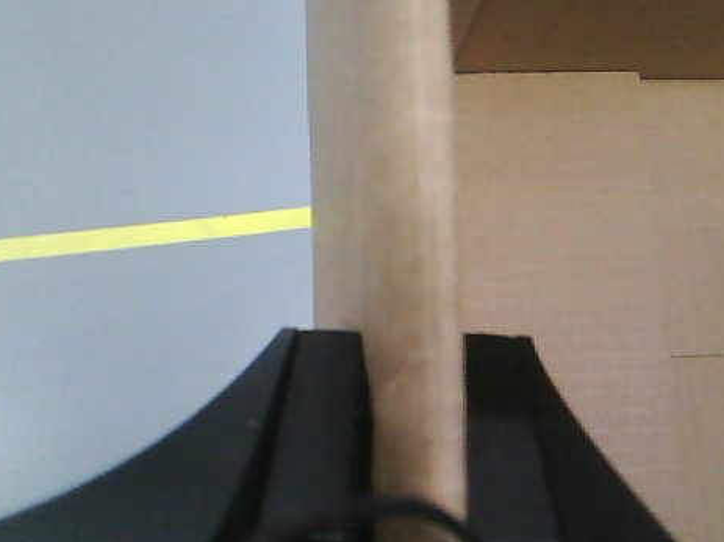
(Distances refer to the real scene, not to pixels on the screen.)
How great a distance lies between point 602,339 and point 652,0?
0.13 m

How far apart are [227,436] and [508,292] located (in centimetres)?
24.8

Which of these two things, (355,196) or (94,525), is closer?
(94,525)

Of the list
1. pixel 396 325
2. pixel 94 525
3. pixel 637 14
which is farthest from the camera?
pixel 637 14

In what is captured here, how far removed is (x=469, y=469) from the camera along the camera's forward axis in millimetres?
80

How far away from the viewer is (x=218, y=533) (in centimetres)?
6.4

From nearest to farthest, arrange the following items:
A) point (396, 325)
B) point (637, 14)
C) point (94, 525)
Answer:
point (94, 525) → point (396, 325) → point (637, 14)

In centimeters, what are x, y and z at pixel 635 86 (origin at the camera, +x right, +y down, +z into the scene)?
(12.4, -8.4, 34.3)

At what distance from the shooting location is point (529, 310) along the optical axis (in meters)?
0.31

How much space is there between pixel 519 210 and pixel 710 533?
145 millimetres

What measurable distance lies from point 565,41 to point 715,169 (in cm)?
9.4

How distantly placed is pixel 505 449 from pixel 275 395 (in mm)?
26

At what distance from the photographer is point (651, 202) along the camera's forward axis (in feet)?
1.08

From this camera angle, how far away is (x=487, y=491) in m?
0.08

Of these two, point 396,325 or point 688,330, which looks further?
point 688,330

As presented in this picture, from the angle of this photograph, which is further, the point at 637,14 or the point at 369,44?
the point at 637,14

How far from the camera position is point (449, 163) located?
87mm

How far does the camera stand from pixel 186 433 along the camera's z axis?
3.20 inches

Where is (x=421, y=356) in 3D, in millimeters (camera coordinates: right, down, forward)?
(6, 9, 84)

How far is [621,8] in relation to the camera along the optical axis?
28.9cm

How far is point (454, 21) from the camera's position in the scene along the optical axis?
0.957 ft

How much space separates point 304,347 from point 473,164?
23.8cm

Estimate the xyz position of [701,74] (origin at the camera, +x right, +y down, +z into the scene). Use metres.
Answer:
(0.155, -0.090, 0.346)
